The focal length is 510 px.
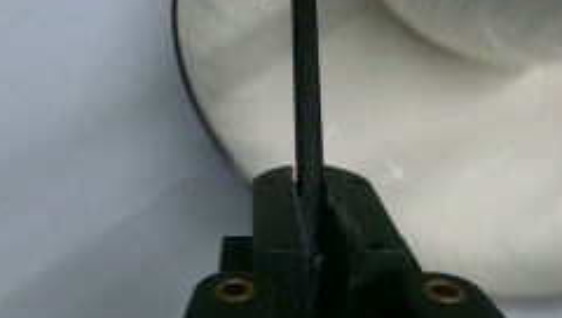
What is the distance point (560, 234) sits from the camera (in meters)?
0.156

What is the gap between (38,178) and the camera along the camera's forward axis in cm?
15.8

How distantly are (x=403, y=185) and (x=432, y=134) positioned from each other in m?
0.023

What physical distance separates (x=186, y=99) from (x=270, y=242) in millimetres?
108

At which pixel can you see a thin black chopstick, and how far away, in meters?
[303,38], 0.107 meters

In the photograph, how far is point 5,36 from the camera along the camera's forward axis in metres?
0.177

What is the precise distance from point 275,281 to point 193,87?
79mm

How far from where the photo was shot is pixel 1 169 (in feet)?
0.518

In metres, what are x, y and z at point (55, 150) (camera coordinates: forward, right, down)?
(0.162, -0.073, -0.003)

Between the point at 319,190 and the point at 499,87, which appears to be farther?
the point at 499,87

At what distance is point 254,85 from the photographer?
16.9cm

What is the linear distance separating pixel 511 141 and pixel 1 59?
0.583 ft

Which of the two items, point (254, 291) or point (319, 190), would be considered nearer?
point (254, 291)

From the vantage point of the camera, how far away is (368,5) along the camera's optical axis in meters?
0.191

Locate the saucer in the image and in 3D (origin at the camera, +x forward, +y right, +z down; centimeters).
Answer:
[469, 167], at (17.1, 6.2, 0.3)

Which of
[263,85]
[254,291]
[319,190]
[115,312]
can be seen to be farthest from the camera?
[263,85]

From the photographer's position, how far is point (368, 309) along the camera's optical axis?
0.074 meters

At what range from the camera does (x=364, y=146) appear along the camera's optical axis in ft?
0.549

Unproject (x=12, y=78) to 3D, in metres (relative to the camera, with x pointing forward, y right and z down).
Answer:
(0.171, -0.092, -0.028)
